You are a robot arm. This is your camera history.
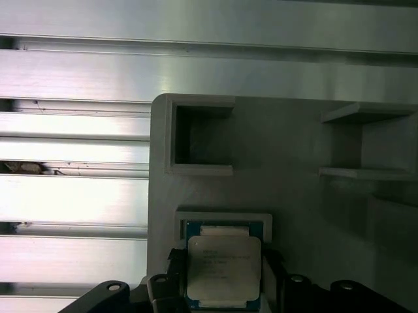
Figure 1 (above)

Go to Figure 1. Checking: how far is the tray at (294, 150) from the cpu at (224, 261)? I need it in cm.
8.0
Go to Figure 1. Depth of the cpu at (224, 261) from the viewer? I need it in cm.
14.4
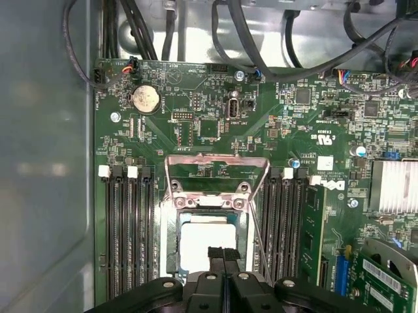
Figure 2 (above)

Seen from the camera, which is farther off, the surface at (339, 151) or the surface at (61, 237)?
surface at (339, 151)
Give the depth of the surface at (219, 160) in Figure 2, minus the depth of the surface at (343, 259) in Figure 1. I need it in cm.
3.5
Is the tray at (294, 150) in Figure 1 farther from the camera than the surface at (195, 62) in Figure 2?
no
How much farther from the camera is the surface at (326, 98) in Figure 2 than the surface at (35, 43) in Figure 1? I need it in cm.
4.5
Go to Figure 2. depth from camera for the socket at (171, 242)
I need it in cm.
21.0
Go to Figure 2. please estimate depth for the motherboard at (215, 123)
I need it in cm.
20.6
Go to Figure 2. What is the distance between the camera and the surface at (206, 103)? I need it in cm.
20.4
